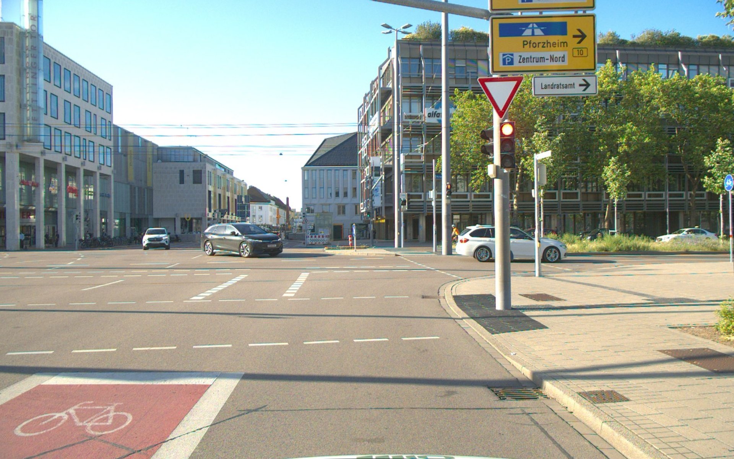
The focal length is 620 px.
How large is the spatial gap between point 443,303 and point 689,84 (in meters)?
57.8

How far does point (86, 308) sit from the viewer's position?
11218 mm

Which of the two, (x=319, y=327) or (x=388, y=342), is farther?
(x=319, y=327)

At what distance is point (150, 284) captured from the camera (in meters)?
16.3

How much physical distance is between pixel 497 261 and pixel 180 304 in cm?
1624

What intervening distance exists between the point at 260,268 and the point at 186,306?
1046 cm

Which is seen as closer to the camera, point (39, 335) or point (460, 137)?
point (39, 335)

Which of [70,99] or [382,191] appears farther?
[70,99]

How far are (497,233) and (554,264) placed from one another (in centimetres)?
259

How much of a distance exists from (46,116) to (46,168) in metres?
5.40

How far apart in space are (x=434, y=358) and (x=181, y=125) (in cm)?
2863

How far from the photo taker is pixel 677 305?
10914 millimetres

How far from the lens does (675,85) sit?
57787 mm

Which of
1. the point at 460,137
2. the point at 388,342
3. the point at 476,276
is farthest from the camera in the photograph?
the point at 460,137

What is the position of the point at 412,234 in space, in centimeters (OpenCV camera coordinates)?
(482, 102, 7473)

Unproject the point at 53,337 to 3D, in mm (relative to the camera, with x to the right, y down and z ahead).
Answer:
(-4359, 1445, 8415)

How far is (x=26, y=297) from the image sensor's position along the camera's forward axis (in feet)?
42.9

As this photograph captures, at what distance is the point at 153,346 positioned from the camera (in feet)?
25.6

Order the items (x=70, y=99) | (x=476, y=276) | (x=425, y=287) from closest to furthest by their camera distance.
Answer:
(x=425, y=287), (x=476, y=276), (x=70, y=99)

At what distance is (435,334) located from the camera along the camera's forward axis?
8.75m

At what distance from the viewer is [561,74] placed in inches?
444

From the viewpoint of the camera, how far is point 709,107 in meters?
57.4

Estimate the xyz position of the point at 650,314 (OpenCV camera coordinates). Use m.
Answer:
(4.40, 1.34, 9.77)
